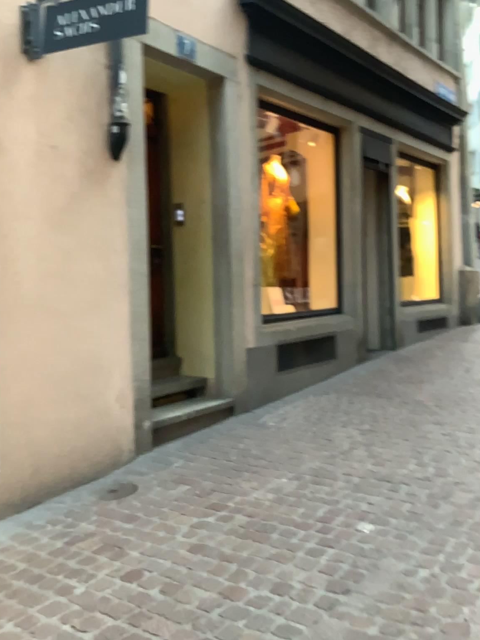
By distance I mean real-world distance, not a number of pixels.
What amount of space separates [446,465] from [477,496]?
1.61 ft

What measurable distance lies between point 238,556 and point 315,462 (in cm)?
128

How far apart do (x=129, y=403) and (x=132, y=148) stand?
1.63 meters

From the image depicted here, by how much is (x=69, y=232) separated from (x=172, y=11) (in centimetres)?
164

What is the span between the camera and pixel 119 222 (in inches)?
166

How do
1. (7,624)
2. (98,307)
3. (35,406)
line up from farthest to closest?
1. (98,307)
2. (35,406)
3. (7,624)

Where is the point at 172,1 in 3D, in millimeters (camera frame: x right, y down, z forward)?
(-442, -2087, 4299)

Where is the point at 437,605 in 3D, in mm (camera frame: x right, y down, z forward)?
(718, 1037, 2477)

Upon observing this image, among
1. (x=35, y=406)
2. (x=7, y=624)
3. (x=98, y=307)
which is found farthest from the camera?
(x=98, y=307)

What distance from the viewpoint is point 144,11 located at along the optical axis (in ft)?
11.9

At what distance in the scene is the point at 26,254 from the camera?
146 inches

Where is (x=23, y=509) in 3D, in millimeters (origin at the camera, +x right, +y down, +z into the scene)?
(-1153, 1006, 3666)

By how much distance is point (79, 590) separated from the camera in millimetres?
2772

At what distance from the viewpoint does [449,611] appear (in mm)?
2427

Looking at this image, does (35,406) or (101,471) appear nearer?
(35,406)

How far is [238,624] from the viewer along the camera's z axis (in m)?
2.46

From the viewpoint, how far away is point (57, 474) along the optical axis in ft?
12.7

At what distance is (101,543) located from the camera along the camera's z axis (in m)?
3.20

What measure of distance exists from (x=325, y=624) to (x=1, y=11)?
335 cm

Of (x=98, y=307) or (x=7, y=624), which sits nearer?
(x=7, y=624)

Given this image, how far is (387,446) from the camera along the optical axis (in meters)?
4.38

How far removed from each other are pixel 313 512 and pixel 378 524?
13.8 inches
